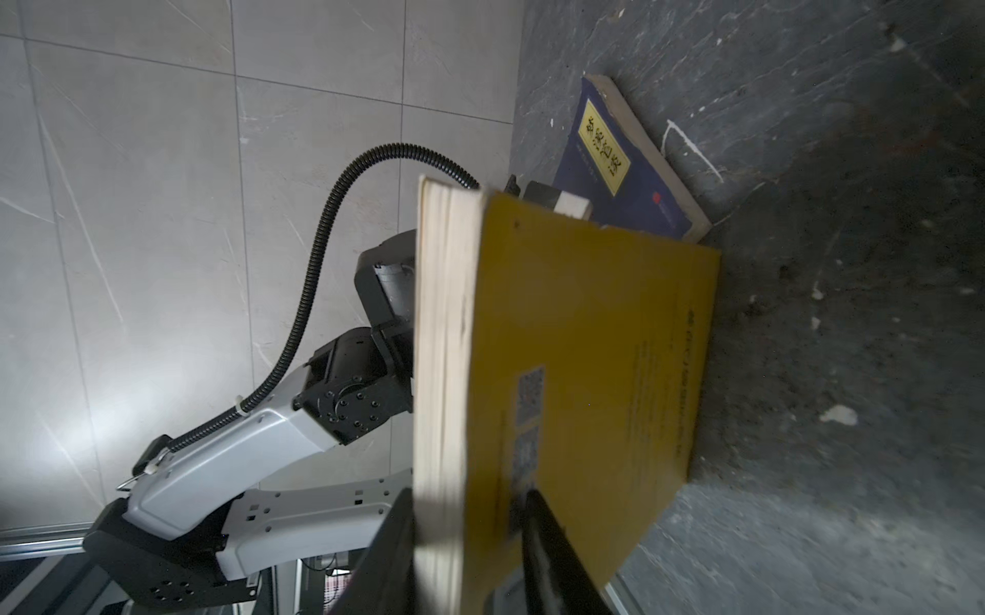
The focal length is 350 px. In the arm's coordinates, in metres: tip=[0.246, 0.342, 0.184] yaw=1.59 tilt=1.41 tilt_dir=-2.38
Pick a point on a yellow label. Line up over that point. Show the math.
Yellow label: pixel (610, 159)
Going straight down, the gripper lands at: (900, 485)
Error right in the picture ≈ -0.093 m
Error up in the picture ≈ 0.222 m
Picture right, in the arm's axes = (cos(yaw), sin(yaw)) = (cos(1.59), sin(1.59)) = (-0.019, 1.000)
Picture up, in the arm's axes = (-sin(yaw), cos(yaw)) = (-1.000, -0.019)
Move = error right × picture right + error up × picture up = -0.093 × (-0.019, 1.000) + 0.222 × (-1.000, -0.019) = (-0.220, -0.097) m
Goal = tip + move = (0.246, 0.342) + (-0.220, -0.097) = (0.026, 0.245) m
Distance to move = √((-0.220)² + (-0.097)²) = 0.240 m
Lined up before moving (within 0.02 m)? 0.240 ≥ 0.02, so no
